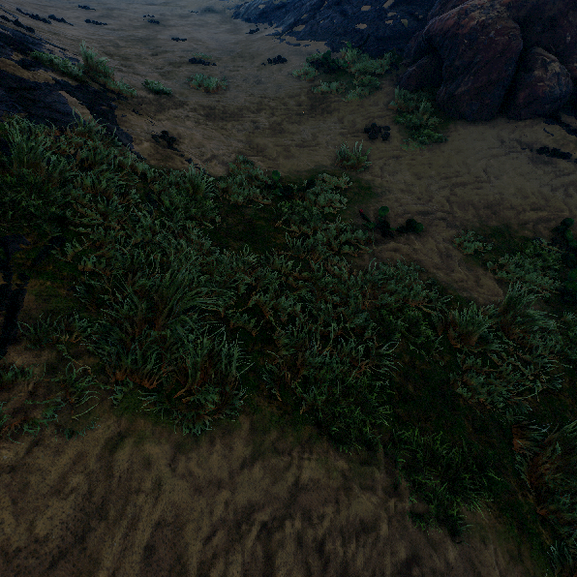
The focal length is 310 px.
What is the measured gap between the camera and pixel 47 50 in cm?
551

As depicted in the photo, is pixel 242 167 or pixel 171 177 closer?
pixel 171 177

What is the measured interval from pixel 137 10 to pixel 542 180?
66.6 ft

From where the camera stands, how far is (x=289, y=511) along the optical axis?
1.68 meters

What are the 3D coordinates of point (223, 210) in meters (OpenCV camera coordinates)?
(-0.76, -0.91, 3.59)

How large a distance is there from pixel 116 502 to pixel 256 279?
1877 millimetres

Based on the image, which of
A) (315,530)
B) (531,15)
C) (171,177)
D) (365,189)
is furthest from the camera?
(531,15)

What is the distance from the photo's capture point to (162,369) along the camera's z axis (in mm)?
1890

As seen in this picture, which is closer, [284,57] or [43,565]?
[43,565]

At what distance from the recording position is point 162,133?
15.1 ft

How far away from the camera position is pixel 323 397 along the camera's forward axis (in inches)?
81.5

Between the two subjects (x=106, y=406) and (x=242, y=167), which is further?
(x=242, y=167)

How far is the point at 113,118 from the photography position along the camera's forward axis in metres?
4.14

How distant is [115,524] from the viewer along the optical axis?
1.37 meters

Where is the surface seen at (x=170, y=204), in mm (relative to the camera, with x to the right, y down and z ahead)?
(-1199, -860, 3162)

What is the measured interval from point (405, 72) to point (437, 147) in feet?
11.8

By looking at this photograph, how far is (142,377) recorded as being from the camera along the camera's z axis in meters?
1.77

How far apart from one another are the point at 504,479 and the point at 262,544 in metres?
1.77

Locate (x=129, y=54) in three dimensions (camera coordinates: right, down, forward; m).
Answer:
(-4.76, -7.01, 9.17)

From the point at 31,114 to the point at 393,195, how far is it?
4.83 meters

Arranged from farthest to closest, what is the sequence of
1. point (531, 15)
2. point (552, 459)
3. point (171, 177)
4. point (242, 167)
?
point (531, 15)
point (242, 167)
point (171, 177)
point (552, 459)

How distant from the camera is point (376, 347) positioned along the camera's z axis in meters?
2.68

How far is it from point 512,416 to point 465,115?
7127 mm
